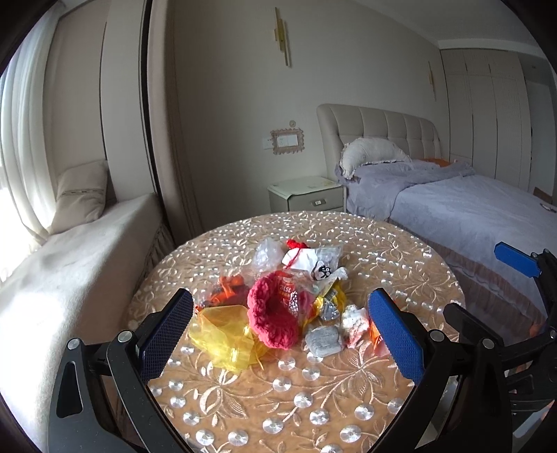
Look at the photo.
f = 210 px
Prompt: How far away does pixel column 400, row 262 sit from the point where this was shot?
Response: 18 in

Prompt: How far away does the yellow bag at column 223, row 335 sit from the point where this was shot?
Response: 10 in

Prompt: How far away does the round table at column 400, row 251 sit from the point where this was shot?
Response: 19 in

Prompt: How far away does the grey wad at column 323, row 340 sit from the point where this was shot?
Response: 10 in

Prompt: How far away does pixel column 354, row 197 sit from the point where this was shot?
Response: 57 in

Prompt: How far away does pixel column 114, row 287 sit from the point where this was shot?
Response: 14 in

